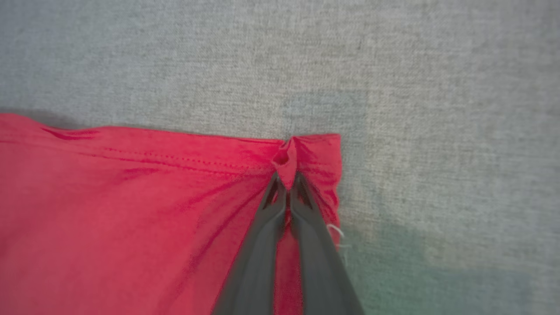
<question>For this image, determine the depth of the spot at (448,197). Tell me briefly.</question>
<answer>The depth is 0.092 m.</answer>
<question>At what distance from the camera does the spot at (224,80) appear? Tell me briefly.</question>
<answer>0.112 m, roughly.</answer>
<question>So how far away from us is the spot at (438,155) in this picture? Tell me briefly.</question>
<answer>0.093 m from the camera.</answer>
<question>Check: the spot at (470,158) nearer than 0.051 m to camera?</question>
<answer>no</answer>
